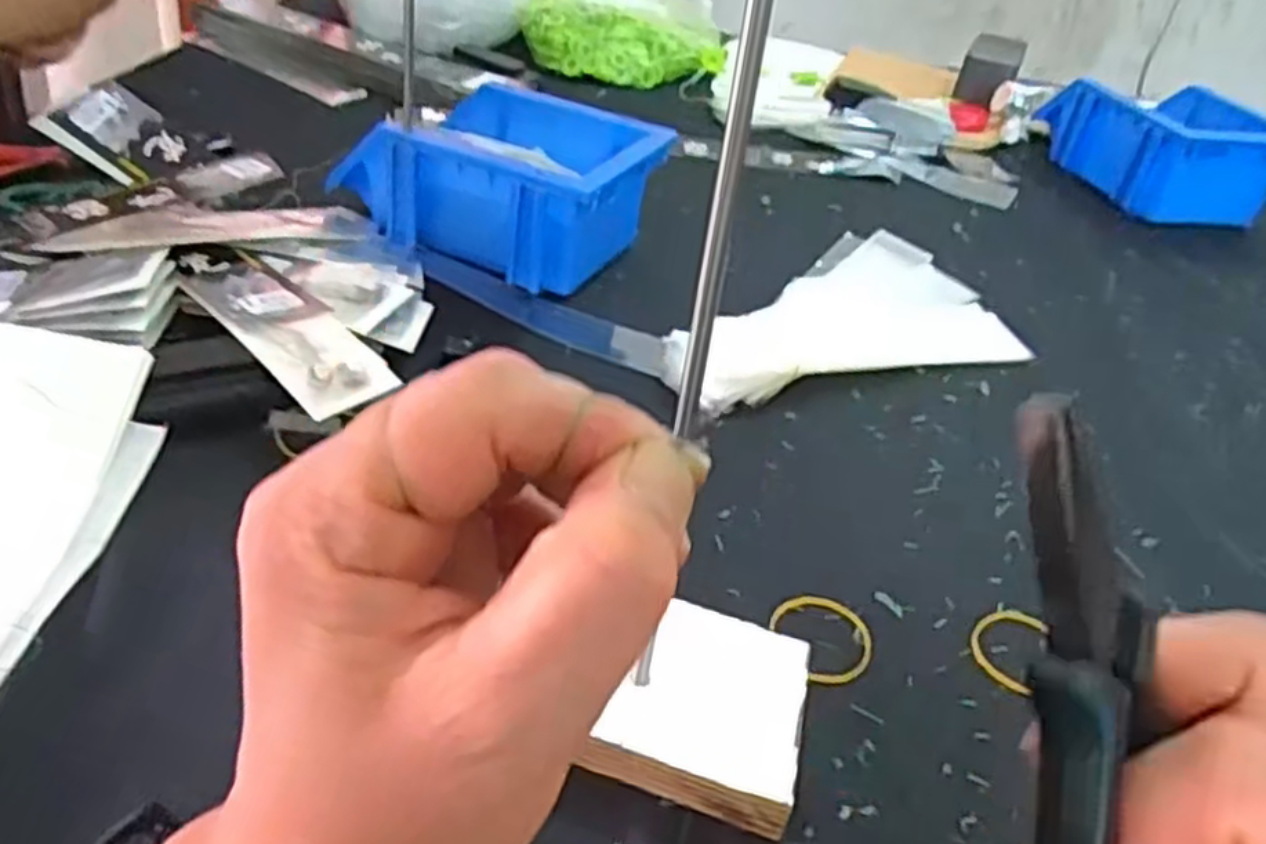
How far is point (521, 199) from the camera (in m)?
0.566
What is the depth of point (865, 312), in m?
0.559
